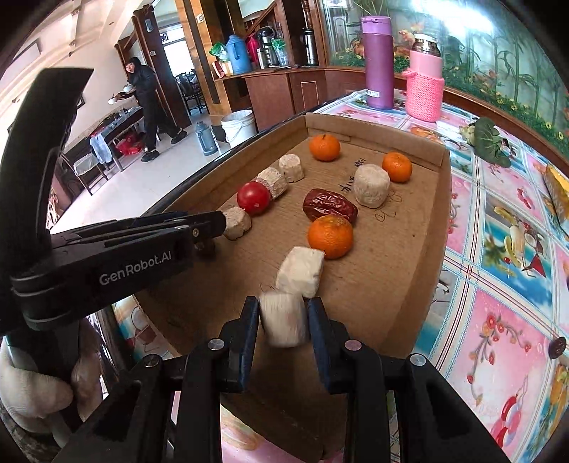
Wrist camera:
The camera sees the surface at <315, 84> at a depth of 1.14 metres.
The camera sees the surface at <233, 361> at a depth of 0.07 metres.
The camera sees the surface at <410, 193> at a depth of 0.19 metres.
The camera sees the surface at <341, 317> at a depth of 0.13 metres.
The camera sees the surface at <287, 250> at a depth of 0.17 metres.
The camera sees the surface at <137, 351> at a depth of 0.13 metres.
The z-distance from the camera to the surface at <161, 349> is 0.13 metres.
